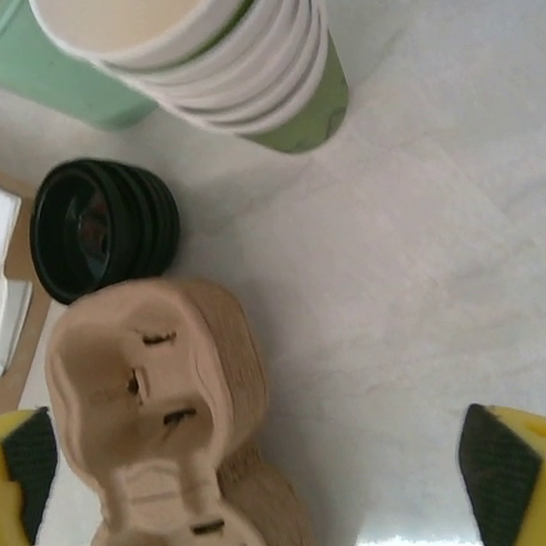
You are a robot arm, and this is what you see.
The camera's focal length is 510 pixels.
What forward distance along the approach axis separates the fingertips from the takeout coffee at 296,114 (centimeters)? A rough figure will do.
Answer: 18
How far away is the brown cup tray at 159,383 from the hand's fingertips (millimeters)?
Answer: 219
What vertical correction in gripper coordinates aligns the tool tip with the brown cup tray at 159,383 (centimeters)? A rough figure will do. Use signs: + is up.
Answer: -13
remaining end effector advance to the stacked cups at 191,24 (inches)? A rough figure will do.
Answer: 4
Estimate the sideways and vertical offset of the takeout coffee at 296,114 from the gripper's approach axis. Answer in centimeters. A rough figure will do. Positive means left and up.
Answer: (-2, 2)
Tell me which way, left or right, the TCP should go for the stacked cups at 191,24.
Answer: left
